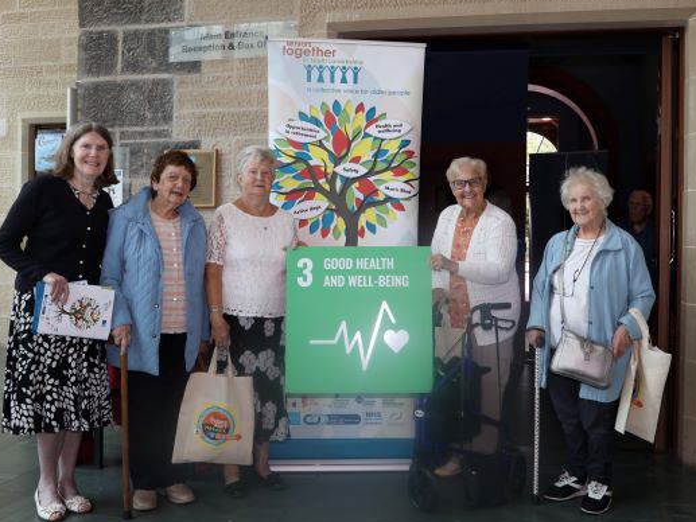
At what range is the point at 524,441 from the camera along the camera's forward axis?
4.08 m

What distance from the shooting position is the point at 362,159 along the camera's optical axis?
3.51 metres

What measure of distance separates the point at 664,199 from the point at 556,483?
167 centimetres

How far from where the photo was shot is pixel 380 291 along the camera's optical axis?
10.6ft

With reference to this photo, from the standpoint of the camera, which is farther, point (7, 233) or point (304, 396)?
point (304, 396)

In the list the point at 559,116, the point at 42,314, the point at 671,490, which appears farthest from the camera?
the point at 559,116

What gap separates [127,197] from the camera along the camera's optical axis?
14.2 ft

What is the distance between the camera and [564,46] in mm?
4600

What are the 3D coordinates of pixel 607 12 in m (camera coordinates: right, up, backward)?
(1.29, 1.23, -3.73)

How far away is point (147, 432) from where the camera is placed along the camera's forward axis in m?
3.10

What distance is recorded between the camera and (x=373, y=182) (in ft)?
11.5

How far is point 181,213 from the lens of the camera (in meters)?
3.11

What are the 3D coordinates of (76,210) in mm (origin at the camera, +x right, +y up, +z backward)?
(-1029, 192, -2925)

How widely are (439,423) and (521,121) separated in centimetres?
276

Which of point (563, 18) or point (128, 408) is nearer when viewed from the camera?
point (128, 408)

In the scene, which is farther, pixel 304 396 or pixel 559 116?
pixel 559 116

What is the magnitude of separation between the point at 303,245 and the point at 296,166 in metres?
0.44

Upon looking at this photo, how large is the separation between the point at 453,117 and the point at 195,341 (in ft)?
9.45

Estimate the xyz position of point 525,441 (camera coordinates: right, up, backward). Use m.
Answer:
(0.95, -0.97, -4.07)

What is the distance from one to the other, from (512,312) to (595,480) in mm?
769

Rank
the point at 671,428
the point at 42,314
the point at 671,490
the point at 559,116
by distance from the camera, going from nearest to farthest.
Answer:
the point at 42,314
the point at 671,490
the point at 671,428
the point at 559,116

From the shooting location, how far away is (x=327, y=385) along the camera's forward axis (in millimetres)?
3219

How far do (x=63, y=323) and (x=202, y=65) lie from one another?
1.86m
